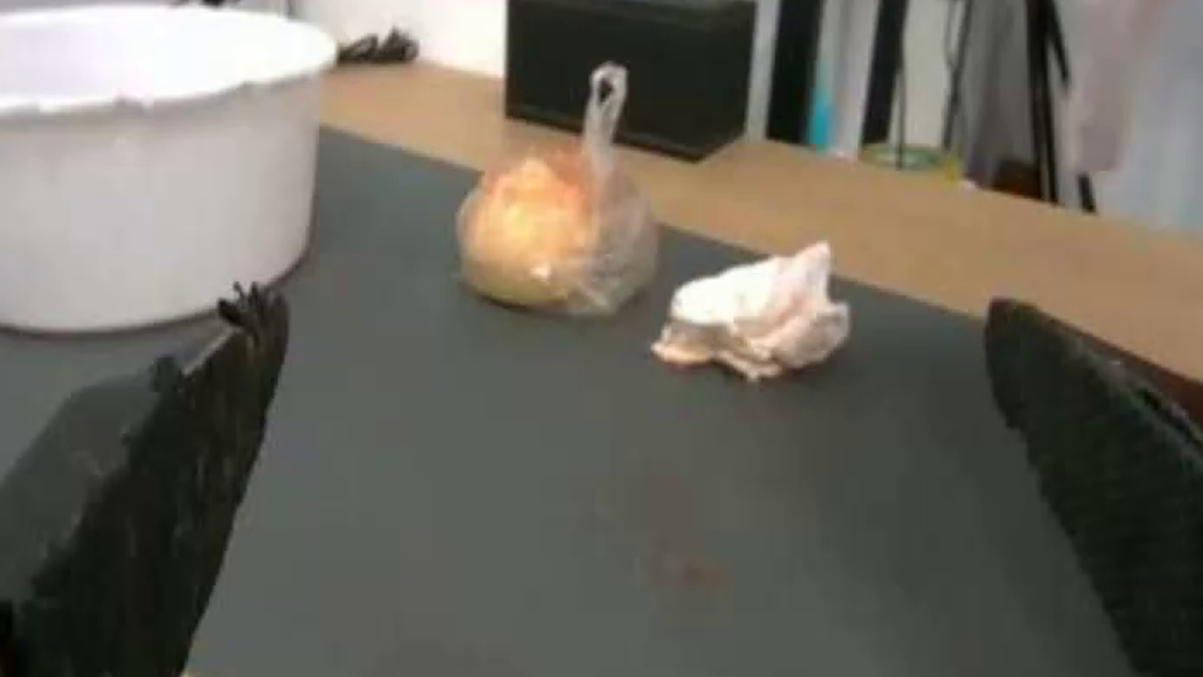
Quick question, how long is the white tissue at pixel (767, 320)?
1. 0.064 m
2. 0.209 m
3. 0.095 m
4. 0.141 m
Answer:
3
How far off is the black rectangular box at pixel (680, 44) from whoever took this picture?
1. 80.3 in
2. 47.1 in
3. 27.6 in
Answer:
3
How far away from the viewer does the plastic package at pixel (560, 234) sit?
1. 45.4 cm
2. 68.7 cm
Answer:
1
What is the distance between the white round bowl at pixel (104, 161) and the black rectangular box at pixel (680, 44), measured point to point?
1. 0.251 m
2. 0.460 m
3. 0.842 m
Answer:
2
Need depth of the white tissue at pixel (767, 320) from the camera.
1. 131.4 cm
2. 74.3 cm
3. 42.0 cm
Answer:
3
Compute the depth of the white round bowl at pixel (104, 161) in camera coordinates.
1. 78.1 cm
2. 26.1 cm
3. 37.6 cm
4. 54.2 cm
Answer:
3
